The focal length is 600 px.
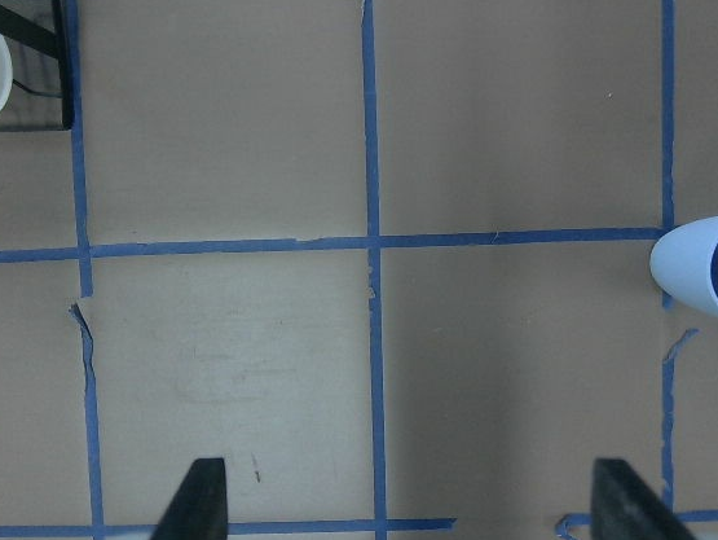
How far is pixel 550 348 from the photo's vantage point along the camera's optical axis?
19.58 inches

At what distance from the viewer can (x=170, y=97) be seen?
0.49 meters

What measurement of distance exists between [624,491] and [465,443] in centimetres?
38.8

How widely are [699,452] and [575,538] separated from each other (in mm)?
125

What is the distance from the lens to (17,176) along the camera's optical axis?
1.615ft

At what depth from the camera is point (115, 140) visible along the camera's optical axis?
1.606 ft

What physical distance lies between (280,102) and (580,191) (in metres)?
0.26

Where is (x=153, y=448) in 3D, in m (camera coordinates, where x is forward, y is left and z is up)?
(0.507, 0.173, -0.150)

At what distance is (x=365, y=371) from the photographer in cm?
50.1

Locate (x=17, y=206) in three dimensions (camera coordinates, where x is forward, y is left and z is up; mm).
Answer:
(494, 282, 52)

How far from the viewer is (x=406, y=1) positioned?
479 millimetres

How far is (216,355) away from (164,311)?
56 mm

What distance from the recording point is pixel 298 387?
0.50m

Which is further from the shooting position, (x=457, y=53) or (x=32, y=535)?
(x=32, y=535)

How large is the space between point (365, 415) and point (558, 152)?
0.27 meters

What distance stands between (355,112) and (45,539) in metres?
0.45

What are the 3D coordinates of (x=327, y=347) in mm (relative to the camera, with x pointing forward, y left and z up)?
(500, 26, -64)

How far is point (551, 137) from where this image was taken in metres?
0.48

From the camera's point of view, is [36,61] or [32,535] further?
[32,535]

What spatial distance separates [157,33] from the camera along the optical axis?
483 millimetres
